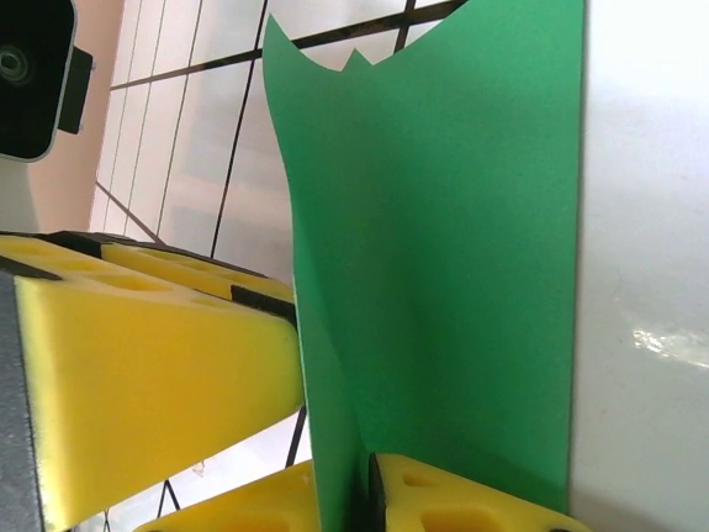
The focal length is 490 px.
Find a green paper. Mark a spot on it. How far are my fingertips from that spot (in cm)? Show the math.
Where the fingertips would meet: at (356, 481), depth ≈ 9.3 cm
Green paper: at (433, 157), depth ≈ 10.4 cm
Forward = object depth - fingertip depth = 10.4 - 9.3 = 1.1 cm
Right of the fingertips ≈ 1.7 cm
Down from the fingertips ≈ -6.5 cm
Straight-line distance = √(forward² + right² + down²) = √(1.1² + 1.7² + (-6.5)²) = 6.8 cm
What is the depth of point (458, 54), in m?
0.103
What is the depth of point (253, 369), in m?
0.076
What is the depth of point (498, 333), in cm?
8.8
